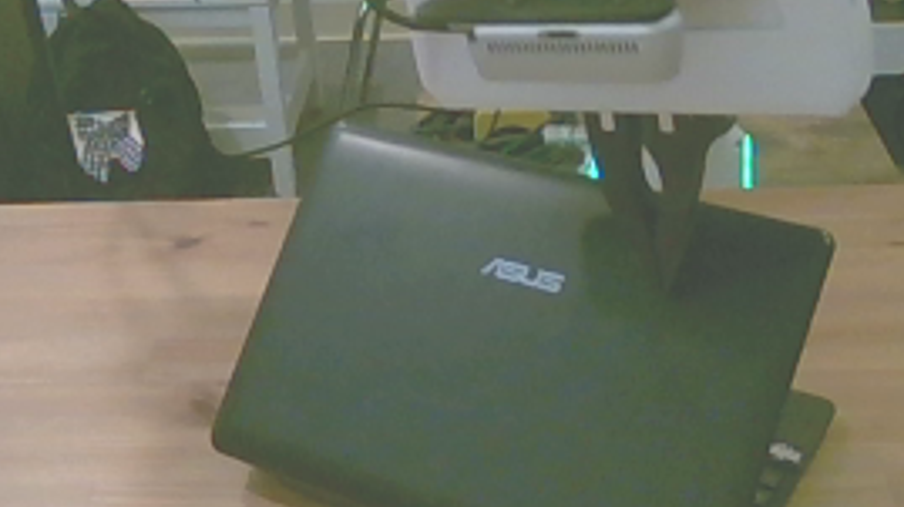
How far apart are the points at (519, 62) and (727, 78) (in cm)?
9.1
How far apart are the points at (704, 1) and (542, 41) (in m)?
0.072
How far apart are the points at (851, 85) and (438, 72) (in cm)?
18.0
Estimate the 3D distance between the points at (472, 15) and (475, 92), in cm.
3.6
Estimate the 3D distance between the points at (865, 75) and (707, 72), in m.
0.062
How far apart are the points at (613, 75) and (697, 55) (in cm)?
3.8
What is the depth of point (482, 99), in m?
0.582
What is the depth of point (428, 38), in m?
0.573
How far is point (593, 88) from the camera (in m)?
0.556
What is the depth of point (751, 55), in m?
0.519
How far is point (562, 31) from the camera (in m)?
0.547
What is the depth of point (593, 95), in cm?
55.8
